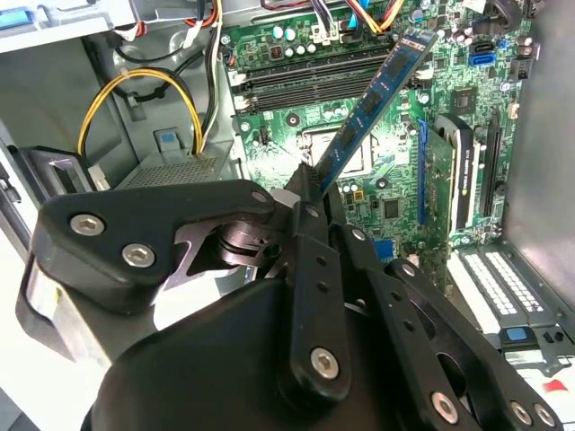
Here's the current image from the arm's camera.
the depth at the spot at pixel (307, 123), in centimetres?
Depth: 31.7 centimetres.
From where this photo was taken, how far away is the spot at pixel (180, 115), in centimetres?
32.7 centimetres, roughly.
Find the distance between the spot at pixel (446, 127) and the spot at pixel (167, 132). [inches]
About 9.6 inches.
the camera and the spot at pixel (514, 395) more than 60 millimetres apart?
yep
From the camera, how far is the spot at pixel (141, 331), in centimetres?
Around 7.2 centimetres.
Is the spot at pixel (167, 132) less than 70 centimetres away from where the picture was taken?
yep
